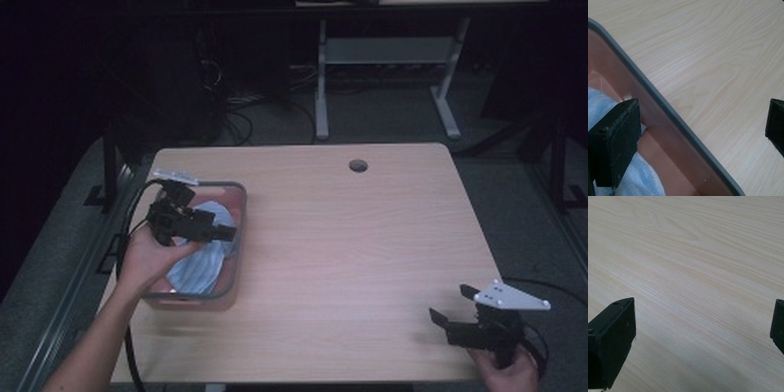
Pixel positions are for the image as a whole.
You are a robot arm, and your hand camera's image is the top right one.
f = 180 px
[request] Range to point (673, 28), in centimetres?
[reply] 33.0 centimetres
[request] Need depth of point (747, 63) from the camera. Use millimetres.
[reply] 352 millimetres
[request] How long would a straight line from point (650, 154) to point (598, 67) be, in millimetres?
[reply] 134 millimetres
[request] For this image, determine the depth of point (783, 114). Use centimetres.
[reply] 8.3 centimetres
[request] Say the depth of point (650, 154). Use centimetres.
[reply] 22.7 centimetres
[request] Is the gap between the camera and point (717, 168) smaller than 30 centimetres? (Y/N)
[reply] Y
